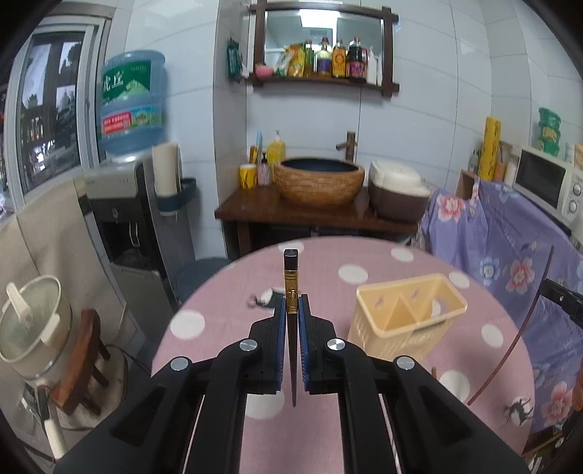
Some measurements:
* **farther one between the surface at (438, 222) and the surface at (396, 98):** surface at (396, 98)
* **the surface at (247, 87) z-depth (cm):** 94.4
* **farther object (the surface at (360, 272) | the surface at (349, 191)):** surface at (349, 191)
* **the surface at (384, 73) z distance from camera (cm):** 80.4
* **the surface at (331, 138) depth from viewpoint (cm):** 105.9
